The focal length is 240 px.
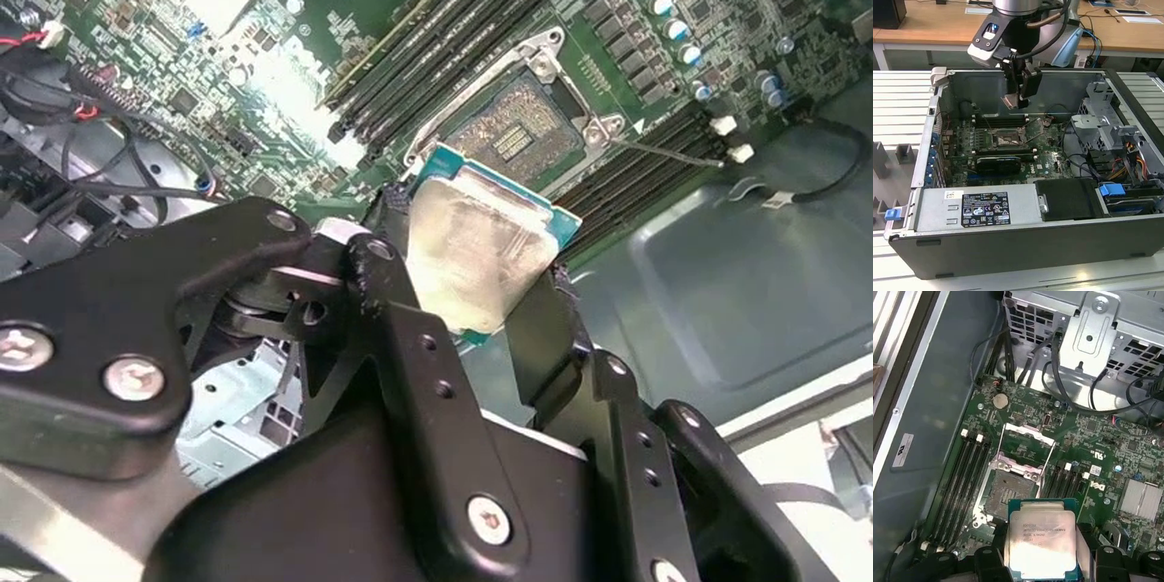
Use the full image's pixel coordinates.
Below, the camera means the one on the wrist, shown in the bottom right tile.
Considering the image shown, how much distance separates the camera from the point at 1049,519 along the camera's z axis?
15.4cm

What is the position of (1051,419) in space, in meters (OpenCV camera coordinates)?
(0.042, -0.022, 0.313)

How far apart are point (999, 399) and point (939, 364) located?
114mm

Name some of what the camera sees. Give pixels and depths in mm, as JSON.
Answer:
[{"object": "cpu cover", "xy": [1026, 448], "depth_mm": 313}]

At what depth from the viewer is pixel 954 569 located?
102 mm

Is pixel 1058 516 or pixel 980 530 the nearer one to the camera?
pixel 1058 516

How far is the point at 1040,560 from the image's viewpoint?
0.151 m

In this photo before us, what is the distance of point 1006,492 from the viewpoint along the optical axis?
0.307 metres

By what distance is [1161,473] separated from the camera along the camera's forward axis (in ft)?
0.979

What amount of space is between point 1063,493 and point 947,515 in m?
0.151

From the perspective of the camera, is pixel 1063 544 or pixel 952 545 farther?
pixel 952 545

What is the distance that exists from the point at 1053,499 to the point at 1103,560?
69mm

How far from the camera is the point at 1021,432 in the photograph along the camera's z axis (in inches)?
12.32

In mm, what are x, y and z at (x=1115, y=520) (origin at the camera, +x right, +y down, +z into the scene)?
(123, 107, 298)

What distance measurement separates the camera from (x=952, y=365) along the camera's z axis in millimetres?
240

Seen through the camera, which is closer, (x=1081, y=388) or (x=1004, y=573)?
(x=1004, y=573)

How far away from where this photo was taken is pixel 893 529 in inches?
9.59

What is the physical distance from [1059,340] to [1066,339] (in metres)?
0.022
